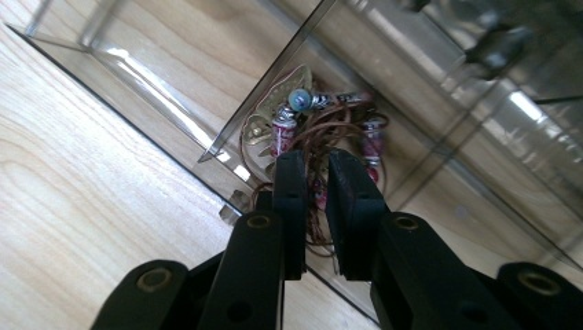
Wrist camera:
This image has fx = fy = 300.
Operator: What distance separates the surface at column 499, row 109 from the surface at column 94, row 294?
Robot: Roughly 210 millimetres in a straight line.
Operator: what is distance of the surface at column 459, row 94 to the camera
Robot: Maybe 125 millimetres.
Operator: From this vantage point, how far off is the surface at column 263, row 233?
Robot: Roughly 68 millimetres.
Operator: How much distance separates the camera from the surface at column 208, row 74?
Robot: 131 millimetres.
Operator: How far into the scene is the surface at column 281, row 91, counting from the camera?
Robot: About 126 millimetres from the camera.
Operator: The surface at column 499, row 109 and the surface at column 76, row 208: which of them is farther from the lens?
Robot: The surface at column 76, row 208.
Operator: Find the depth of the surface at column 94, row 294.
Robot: About 151 millimetres.
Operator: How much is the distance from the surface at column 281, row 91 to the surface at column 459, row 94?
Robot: 75 millimetres
